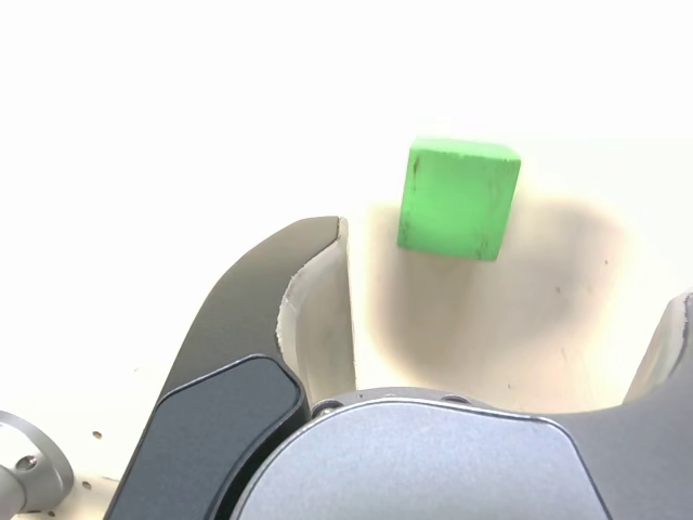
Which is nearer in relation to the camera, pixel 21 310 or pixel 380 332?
pixel 380 332

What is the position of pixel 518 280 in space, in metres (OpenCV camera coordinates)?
(0.085, 0.010, 0.205)

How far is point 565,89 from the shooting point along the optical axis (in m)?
0.170

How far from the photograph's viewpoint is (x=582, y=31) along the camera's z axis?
16.2 cm

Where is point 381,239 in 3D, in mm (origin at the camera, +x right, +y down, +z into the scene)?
(19, -10, 212)

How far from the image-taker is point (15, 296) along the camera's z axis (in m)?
0.281

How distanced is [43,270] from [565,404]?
0.322 meters

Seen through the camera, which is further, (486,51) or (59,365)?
(59,365)

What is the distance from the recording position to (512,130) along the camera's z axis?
0.180m

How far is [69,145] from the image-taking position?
0.227 meters

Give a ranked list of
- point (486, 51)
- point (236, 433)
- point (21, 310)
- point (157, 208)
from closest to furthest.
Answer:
point (236, 433) → point (486, 51) → point (157, 208) → point (21, 310)

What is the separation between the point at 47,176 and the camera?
23.8cm

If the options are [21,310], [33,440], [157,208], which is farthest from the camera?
[33,440]

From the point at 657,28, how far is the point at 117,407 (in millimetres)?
372

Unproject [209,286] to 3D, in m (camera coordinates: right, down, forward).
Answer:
(-0.077, 0.015, 0.245)

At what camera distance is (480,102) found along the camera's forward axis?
0.585 feet

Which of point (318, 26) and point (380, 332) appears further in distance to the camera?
point (380, 332)

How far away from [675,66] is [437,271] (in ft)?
0.406

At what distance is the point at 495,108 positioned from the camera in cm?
17.8

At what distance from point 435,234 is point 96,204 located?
19.2 centimetres

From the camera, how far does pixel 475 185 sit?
0.153 metres

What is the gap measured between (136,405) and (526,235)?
0.915ft

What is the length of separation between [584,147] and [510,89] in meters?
0.040
